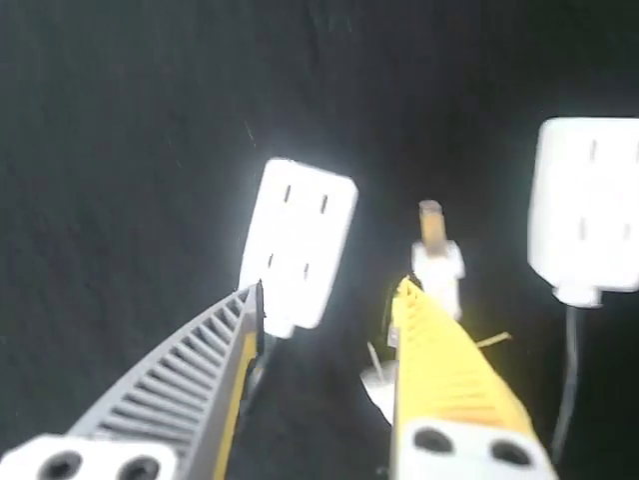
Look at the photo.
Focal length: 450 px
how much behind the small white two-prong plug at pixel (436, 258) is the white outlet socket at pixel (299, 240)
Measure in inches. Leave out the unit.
1.0
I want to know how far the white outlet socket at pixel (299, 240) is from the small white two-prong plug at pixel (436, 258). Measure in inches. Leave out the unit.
1.8
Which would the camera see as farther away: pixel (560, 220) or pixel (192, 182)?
pixel (192, 182)
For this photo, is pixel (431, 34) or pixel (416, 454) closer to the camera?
pixel (416, 454)
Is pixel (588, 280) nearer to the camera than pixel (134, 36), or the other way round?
pixel (588, 280)
